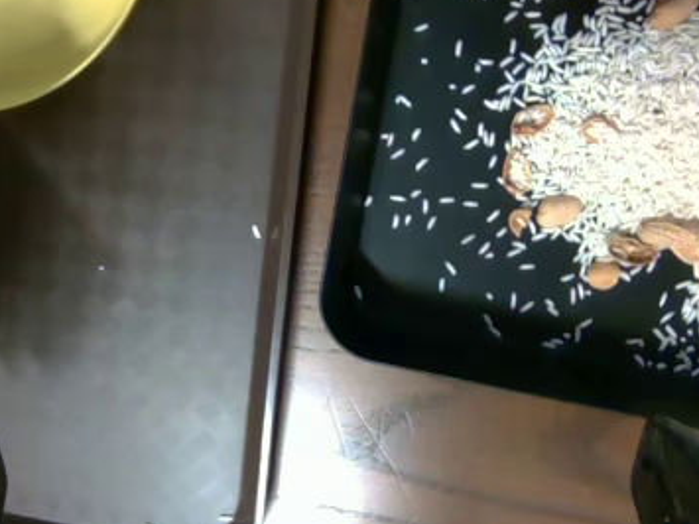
> Side offset from my fingertips to the black tray at (453,333)? Report lengths in millimeters. Positive means right.
66
> How much more must the gripper move forward for its fingers to be level with the black tray at (453,333)? Report lengths in millimeters.
175
